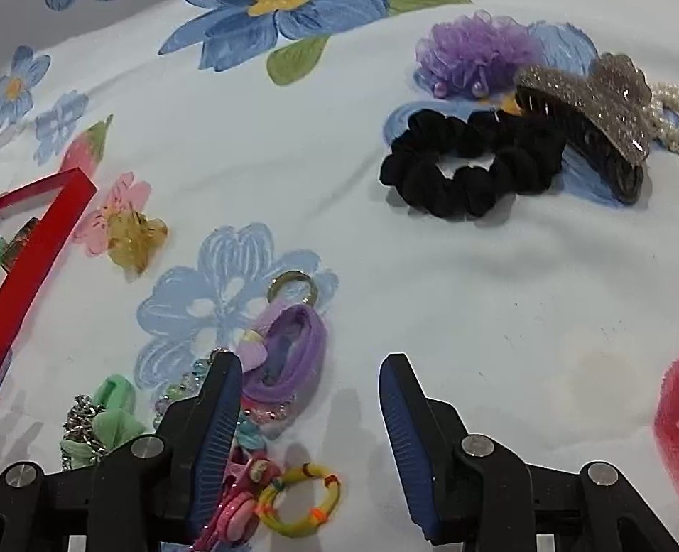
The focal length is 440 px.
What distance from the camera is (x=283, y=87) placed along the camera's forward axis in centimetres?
30.4

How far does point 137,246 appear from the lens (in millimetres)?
246

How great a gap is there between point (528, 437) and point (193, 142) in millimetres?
290

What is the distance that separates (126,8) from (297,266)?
47.8cm

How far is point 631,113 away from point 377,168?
0.452ft

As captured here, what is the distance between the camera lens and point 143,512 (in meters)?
0.06

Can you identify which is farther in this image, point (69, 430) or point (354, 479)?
point (69, 430)

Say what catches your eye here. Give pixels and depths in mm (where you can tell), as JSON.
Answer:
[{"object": "yellow ring bracelet", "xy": [300, 499]}, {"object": "purple flower tie", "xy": [475, 47]}, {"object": "black scrunchie", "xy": [467, 172], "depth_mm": 183}]

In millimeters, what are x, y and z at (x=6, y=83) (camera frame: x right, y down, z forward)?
(-514, -295, 483)

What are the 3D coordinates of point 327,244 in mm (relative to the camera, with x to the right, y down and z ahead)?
(-6, -16, 214)

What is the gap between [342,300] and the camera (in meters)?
0.19

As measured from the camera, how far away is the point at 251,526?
139 mm

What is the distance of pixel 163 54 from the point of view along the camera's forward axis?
16.21 inches

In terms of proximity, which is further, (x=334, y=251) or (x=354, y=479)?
(x=334, y=251)

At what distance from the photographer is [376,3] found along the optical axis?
34.2cm

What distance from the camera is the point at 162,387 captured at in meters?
0.19

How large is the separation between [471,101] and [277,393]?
200mm

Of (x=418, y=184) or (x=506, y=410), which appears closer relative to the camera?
(x=506, y=410)
